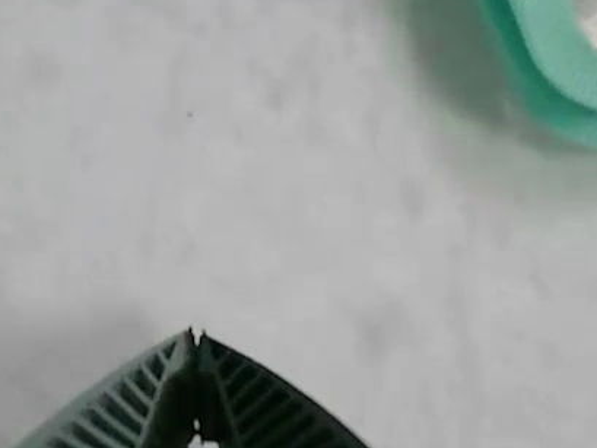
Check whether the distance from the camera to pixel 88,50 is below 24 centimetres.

Yes

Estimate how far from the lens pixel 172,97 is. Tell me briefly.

14.7 centimetres.

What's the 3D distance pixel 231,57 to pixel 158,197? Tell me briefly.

3.6 centimetres

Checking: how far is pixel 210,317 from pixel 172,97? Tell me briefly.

5.0 centimetres

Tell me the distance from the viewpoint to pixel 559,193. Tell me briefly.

Roughly 14.9 centimetres from the viewpoint.

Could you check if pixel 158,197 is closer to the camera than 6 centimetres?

No

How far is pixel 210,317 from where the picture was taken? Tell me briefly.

Depth: 14.0 centimetres.

